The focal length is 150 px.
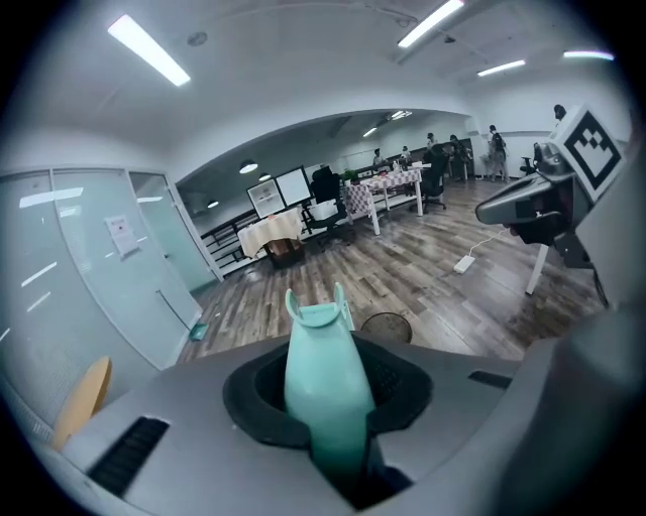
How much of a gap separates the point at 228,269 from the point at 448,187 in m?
5.99

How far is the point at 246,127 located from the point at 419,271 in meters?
3.31

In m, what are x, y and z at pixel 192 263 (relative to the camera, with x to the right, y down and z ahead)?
(-2.523, 0.104, 2.383)

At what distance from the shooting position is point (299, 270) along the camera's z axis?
2014 millimetres

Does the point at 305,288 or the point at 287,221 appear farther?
the point at 287,221

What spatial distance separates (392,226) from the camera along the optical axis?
227.4cm

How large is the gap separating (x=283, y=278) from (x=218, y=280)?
1.75 meters

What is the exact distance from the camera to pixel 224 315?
5.365 feet

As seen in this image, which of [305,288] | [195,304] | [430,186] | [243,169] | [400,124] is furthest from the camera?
[400,124]

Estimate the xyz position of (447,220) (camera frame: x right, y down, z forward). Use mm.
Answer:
(1815, -560, 1841)

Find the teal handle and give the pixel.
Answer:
(323, 372)

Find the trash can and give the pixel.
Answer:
(387, 327)

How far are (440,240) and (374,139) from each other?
4.78m

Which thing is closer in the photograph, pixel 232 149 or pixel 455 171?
pixel 232 149

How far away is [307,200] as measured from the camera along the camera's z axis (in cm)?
194.9

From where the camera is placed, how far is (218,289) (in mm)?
2392

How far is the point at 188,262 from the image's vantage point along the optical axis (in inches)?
92.04

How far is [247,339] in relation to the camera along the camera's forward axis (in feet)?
3.93

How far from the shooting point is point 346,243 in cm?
226.7
